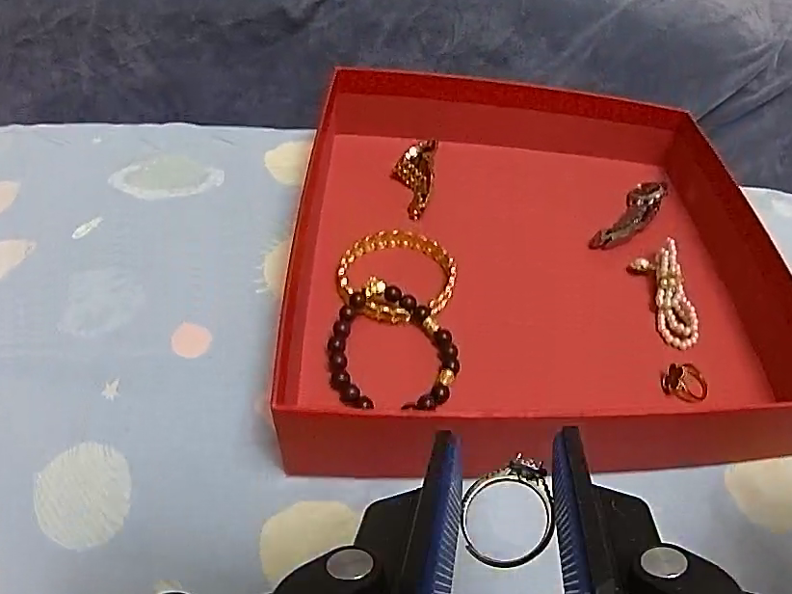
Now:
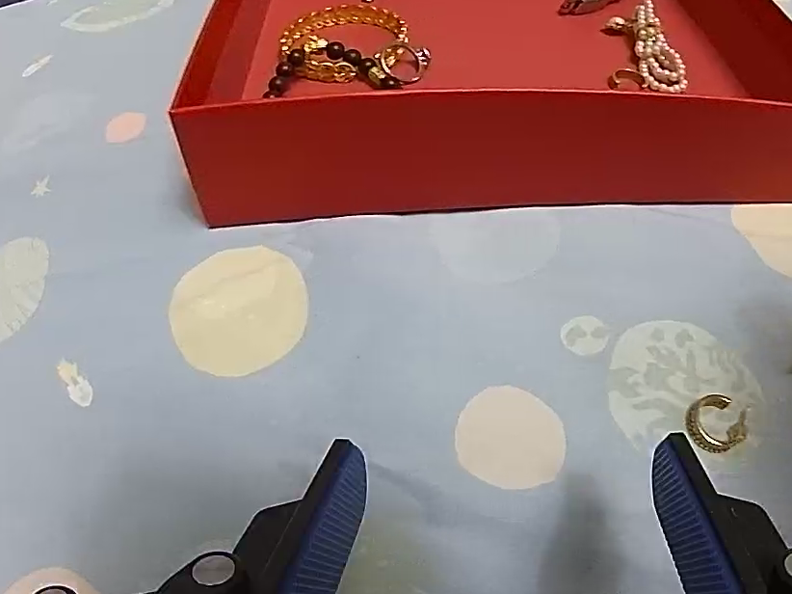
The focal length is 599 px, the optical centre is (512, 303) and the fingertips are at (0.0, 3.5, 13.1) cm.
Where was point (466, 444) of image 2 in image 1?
out of view
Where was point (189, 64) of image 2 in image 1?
[279, 347]
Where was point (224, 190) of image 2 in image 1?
[307, 458]
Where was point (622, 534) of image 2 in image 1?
out of view
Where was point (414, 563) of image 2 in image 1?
out of view
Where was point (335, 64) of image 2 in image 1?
[392, 309]
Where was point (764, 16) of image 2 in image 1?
[771, 273]
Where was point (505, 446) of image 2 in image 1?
out of view
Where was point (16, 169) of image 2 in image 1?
[80, 357]
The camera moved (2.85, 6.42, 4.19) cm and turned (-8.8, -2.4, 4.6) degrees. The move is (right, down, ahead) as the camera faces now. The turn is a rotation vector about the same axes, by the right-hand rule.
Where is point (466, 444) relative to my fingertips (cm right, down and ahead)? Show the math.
Match in image 1: out of view, so can't triangulate
Depth ≈ 15.4 cm
Right of the camera = (x − centre x) × depth ÷ focal length = (466 − 512) × 15.4 ÷ 599 = -1.2 cm
Down from the camera = (y − centre y) × depth ÷ focal length = (444 − 303) × 15.4 ÷ 599 = 3.6 cm
Offset = (right, down, depth) − fingertips = (-1.2, 3.6, 15.4) − (0.0, 3.5, 13.1) = (-1.2, 0.1, 2.3) cm
If I closed now, would that point be between the fingertips? no
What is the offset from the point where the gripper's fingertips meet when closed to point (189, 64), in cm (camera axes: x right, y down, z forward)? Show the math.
Match in image 1: (279, 347)
Lens distortion: too large to triangulate
Depth ≈ 15.5 cm
Right of the camera ≈ -10.0 cm
Down from the camera ≈ -7.4 cm
Offset = (right, down, depth) − fingertips = (-10.0, -7.4, 15.5) − (0.0, 3.5, 13.1) = (-10.0, -10.9, 2.4) cm
If I closed now, would that point be between the fingertips? no
